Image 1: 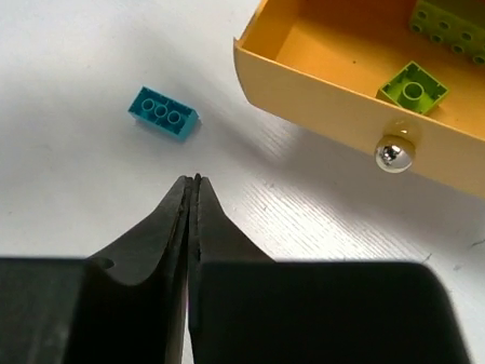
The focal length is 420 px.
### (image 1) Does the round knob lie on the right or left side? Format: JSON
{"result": "right"}

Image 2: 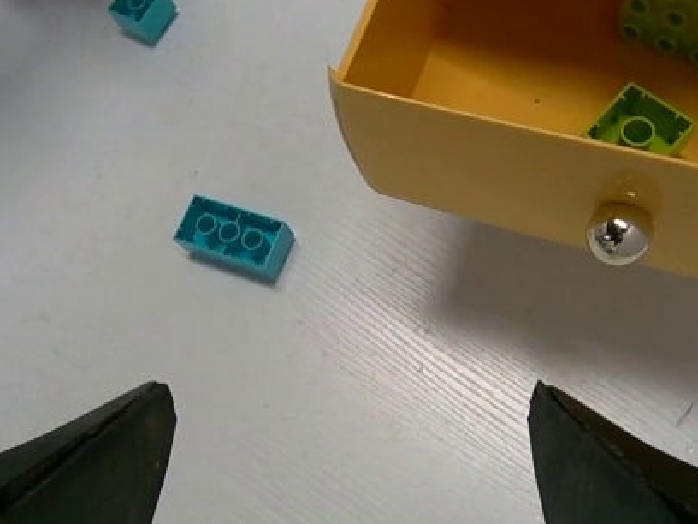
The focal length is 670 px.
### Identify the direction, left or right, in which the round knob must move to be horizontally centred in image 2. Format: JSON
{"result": "left"}

